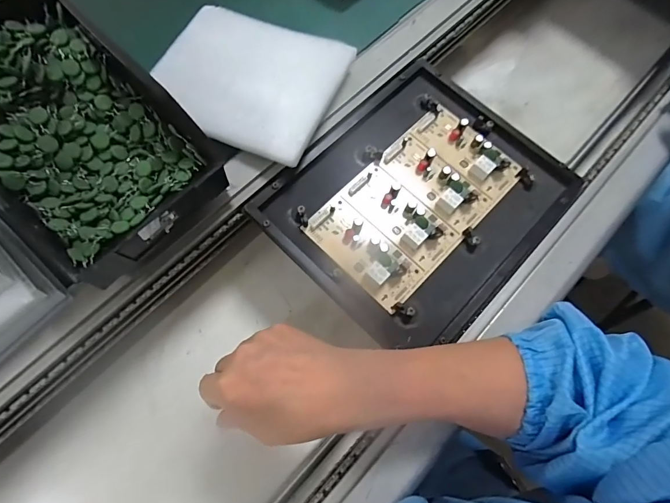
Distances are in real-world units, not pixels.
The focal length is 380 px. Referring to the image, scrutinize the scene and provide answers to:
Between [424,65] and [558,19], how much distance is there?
362mm

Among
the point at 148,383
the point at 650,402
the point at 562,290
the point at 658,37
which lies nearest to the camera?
the point at 650,402

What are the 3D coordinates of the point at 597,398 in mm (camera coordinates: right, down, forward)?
(181, 102, 271)

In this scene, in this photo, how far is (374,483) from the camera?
0.308 meters

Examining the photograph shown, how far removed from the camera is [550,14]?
0.654 meters

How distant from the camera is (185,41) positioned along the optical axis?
1.376ft

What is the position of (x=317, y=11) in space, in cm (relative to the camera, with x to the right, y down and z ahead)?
(-2.3, -30.2, 48.6)

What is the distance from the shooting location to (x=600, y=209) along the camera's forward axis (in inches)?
15.83

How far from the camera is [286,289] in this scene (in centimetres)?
46.7

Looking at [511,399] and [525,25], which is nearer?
[511,399]

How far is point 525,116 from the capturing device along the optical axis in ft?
1.888

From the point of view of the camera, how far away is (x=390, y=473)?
31.1 cm

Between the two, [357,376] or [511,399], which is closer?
[357,376]

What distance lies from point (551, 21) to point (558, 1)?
0.042m

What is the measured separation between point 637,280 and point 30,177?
2.940ft

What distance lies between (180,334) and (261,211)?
18.3cm

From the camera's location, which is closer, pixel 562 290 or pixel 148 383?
pixel 562 290

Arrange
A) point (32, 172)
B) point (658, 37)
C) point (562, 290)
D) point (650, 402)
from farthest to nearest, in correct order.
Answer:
point (658, 37) → point (562, 290) → point (32, 172) → point (650, 402)

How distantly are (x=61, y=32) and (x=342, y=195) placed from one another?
29.0cm

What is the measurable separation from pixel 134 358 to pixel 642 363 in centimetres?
47.1

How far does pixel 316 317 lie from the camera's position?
1.504ft

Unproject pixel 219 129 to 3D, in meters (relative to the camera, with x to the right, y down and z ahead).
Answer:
(-0.116, -0.122, 0.378)

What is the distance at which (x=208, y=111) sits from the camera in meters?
0.382
